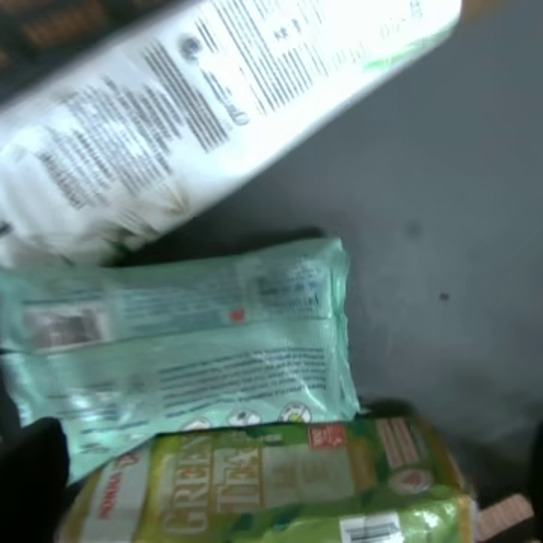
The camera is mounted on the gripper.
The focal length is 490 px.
Tapping the green packet at (355,481) on its left side as the camera sees it: will that move the green packet at (355,481) away from the white printed packet at (124,145)?
[A] yes
[B] no
A
To slide the teal packet at (187,346) away from the centre of the photo, which side of it should I push, right or left?
[A] right
[B] left
A
If a laser pointer's dot moved from the teal packet at (187,346) to the green packet at (355,481) on a screen displaying this picture, would it travel left or right?
[A] left
[B] right
B
From the camera's view, if a tape measure were pulled out from the gripper to reach the white printed packet at (124,145), which way would it extend, right or left?
[A] left
[B] right
A
